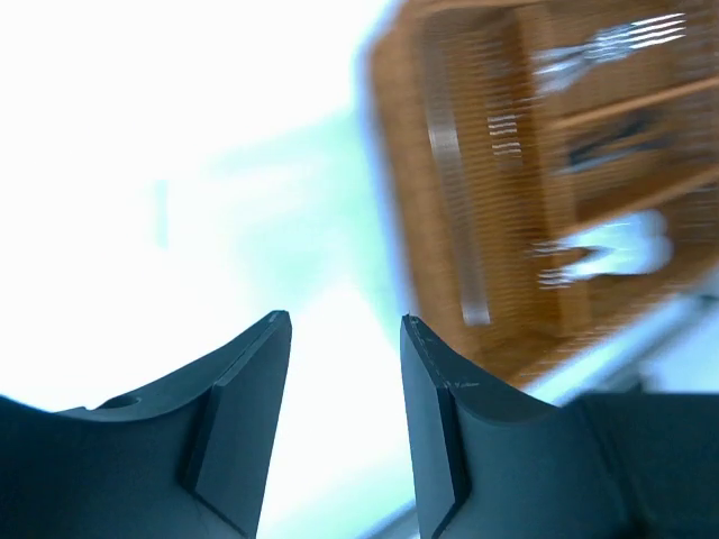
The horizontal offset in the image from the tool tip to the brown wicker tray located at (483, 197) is 11 centimetres to the right.
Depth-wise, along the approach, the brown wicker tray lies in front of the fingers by 20 centimetres.
